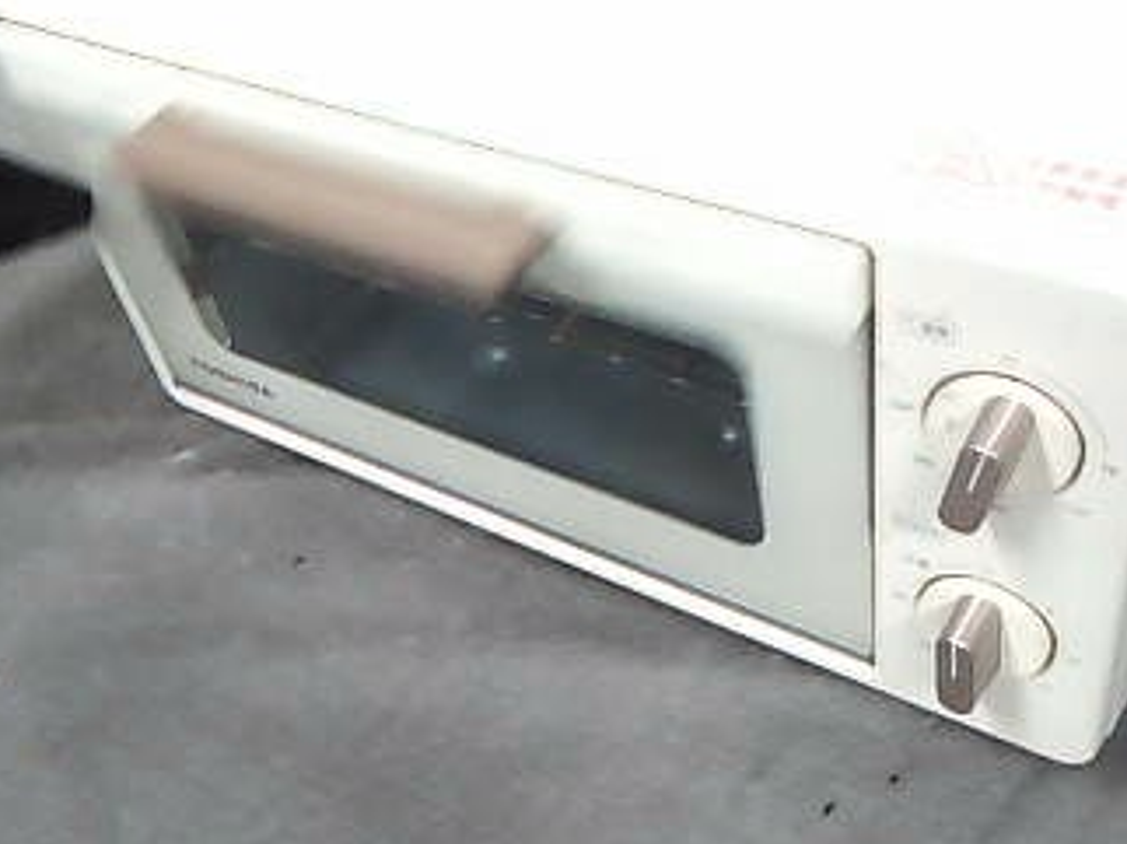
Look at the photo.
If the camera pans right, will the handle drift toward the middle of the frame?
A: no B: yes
A

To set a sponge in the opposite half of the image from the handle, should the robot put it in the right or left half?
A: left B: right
B

